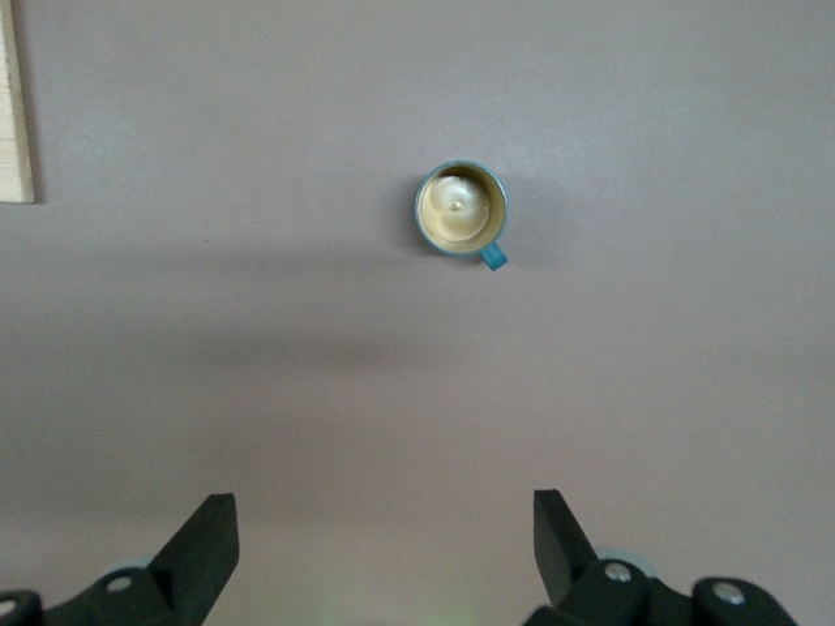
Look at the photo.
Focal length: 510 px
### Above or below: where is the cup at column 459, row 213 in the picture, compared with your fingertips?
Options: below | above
above

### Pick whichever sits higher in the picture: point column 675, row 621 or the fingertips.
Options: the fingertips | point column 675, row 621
the fingertips

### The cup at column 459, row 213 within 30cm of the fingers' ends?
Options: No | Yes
No

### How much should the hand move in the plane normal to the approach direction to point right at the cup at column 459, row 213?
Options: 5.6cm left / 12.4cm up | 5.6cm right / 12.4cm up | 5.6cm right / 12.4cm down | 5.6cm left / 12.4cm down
5.6cm right / 12.4cm up

